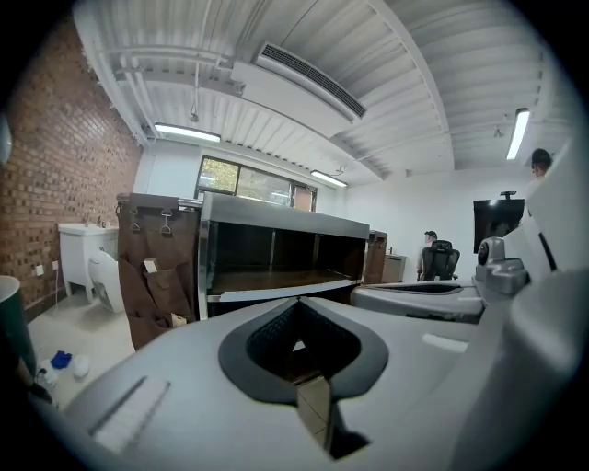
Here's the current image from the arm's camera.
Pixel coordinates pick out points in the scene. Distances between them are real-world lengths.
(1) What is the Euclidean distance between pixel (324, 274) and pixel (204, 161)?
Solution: 3.53m or so.
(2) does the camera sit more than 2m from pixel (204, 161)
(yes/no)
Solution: Yes
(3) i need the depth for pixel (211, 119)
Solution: I'd say 1.88m.
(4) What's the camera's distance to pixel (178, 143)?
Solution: It's 2.20m away.
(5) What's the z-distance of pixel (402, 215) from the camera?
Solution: I'd say 2.90m.
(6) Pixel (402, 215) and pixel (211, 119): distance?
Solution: My estimate is 4.59m.
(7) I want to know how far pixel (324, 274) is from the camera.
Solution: Approximately 0.79m.
